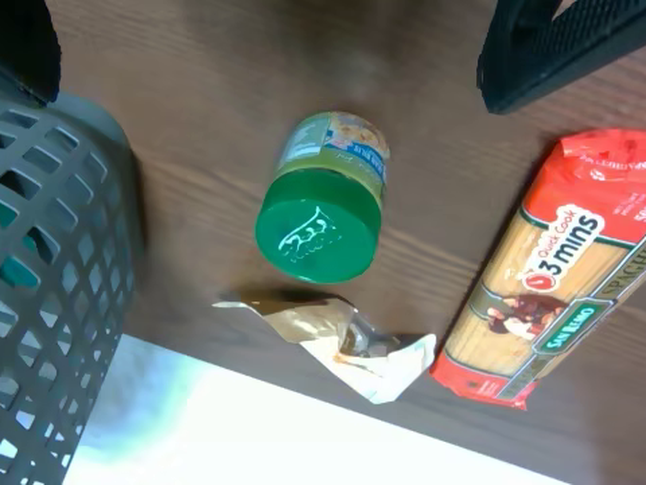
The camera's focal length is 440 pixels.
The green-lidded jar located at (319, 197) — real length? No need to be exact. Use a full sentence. Taking its longest dimension, the green-lidded jar located at (319, 197) measures about 4 inches.
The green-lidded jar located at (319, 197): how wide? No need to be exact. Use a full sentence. Edge to edge, the green-lidded jar located at (319, 197) spans 2 inches.
